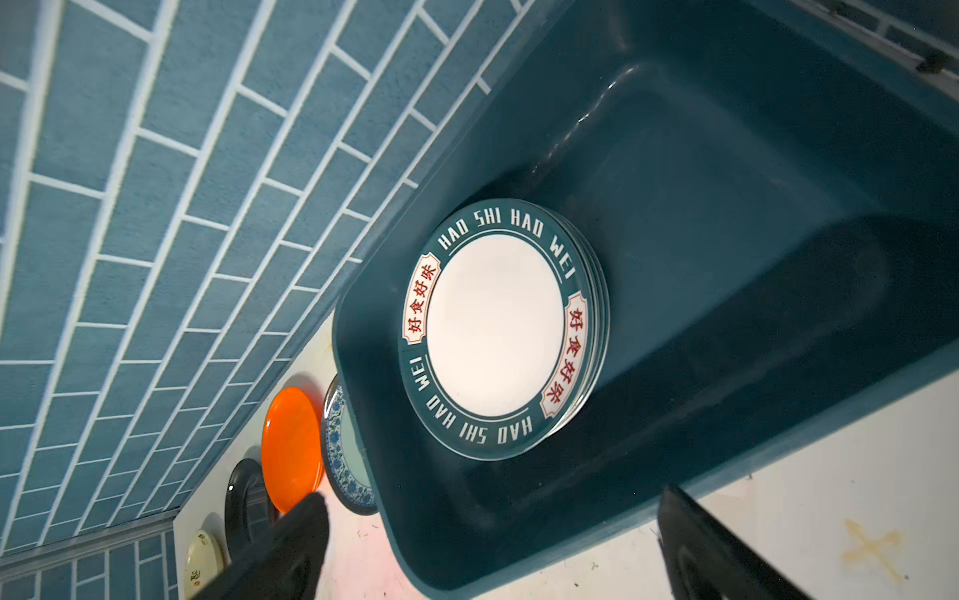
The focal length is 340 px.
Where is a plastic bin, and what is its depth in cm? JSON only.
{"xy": [744, 155], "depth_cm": 20.7}
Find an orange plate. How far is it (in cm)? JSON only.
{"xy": [291, 453], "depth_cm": 46.1}
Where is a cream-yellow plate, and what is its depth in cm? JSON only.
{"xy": [205, 557], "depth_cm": 59.5}
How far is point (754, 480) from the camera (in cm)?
19.3
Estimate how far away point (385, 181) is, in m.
0.378
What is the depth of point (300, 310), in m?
0.468
